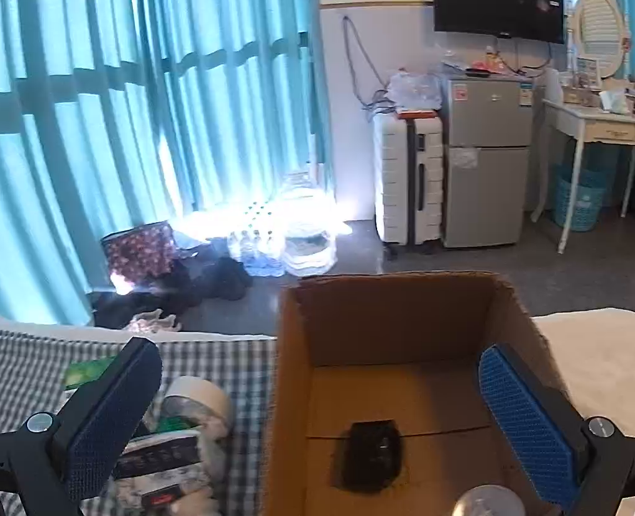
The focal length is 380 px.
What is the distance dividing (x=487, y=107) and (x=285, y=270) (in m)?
1.136

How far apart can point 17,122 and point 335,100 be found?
1460 millimetres

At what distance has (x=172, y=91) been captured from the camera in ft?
6.183

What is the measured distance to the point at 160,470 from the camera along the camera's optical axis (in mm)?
318

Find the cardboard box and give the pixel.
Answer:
(297, 375)

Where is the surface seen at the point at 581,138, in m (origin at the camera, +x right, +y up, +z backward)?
(1.174, 0.512, -1.350)

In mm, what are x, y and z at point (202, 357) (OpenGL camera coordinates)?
(-157, -138, -502)

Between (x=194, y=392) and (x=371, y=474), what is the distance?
201mm

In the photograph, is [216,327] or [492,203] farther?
[492,203]

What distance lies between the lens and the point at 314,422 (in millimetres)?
410

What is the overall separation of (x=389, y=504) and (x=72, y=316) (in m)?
1.354

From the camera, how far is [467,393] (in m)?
0.414

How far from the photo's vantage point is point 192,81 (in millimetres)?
1871

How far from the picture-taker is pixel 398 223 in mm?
1708

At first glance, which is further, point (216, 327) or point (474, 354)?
point (216, 327)

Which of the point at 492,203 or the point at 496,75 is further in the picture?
the point at 492,203

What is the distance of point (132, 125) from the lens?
5.535 ft

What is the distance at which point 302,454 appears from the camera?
1.166 ft
